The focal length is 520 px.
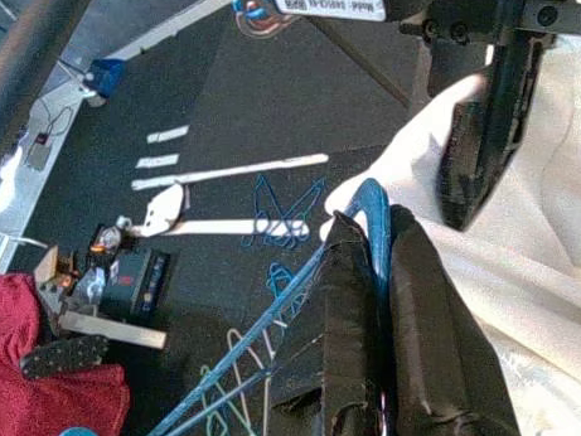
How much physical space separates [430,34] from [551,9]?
0.040m

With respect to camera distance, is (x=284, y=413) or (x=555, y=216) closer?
(x=284, y=413)

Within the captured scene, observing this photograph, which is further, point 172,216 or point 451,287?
point 172,216

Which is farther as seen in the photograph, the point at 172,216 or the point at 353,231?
the point at 172,216

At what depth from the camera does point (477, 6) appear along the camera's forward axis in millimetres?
153

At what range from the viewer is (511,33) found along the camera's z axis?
15.2 centimetres

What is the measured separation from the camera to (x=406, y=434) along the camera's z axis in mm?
63

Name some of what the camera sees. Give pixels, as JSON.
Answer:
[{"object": "blue hanger", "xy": [373, 206]}]

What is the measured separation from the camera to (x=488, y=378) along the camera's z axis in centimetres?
6.5

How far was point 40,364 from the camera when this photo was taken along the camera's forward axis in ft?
3.617

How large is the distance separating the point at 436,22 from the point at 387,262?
0.386 feet

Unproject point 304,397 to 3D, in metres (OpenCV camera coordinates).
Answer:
(0.002, 0.023, 0.067)

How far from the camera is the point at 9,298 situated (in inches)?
51.45

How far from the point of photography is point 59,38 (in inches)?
8.61

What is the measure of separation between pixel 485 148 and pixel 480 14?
0.043 m

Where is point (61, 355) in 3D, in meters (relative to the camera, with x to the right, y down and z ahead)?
(-0.488, 0.293, 1.126)

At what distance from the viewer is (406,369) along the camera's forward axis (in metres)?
0.065
